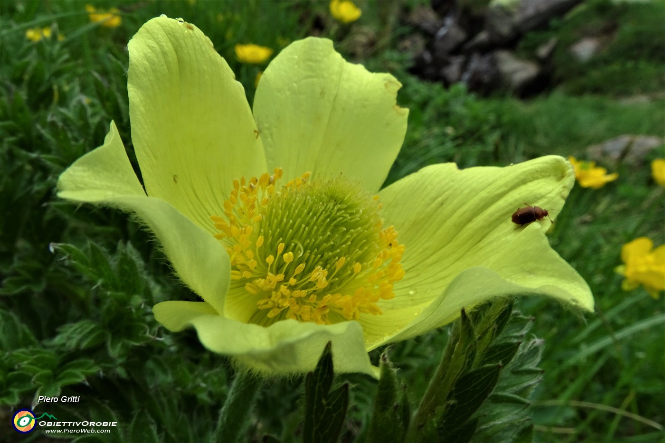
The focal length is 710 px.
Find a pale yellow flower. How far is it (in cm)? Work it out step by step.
Position in the image: (309, 207)
Opposite edges: (109, 136), (593, 307)
Apparent size = √((593 - 109)² + (307 - 136)²) = 513 px
Actual size ≈ 6.3 cm
Distance from the camera = focal length · actual size / apparent size = 710 · 6.3 / 513 = 8.7 cm
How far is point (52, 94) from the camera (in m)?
0.117
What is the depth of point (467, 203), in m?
0.093
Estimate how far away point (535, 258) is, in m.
0.072
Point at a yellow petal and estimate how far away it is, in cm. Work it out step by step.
Position in the image: (476, 237)
Opposite edges: (360, 319), (560, 209)
Apparent size = √((560 - 360)² + (319 - 209)²) = 228 px
Actual size ≈ 2.9 cm
Distance from the camera = focal length · actual size / apparent size = 710 · 2.9 / 228 = 9.0 cm
